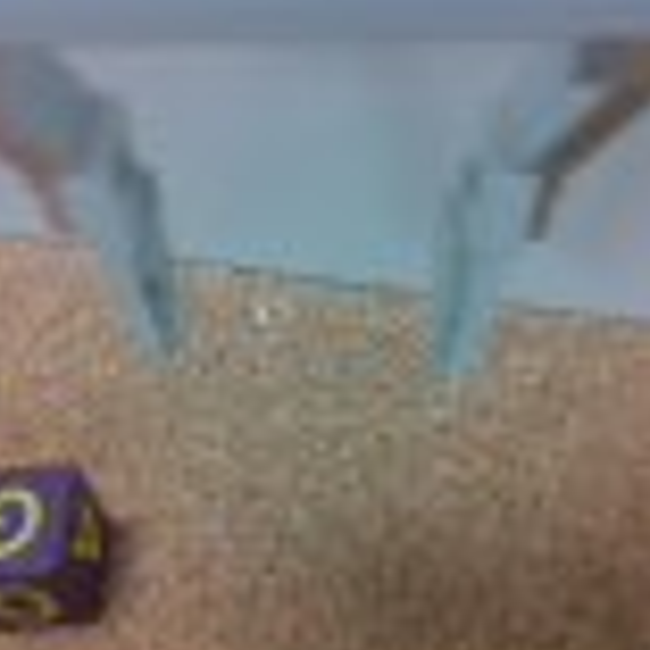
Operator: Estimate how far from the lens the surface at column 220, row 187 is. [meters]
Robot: 0.320 meters
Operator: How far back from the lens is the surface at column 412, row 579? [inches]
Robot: 10.2 inches
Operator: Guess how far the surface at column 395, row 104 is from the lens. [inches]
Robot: 10.8 inches
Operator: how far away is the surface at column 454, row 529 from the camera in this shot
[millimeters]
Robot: 267 millimeters
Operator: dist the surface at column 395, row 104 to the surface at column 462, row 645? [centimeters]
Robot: 16.2 centimeters
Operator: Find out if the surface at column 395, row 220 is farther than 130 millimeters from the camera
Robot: Yes
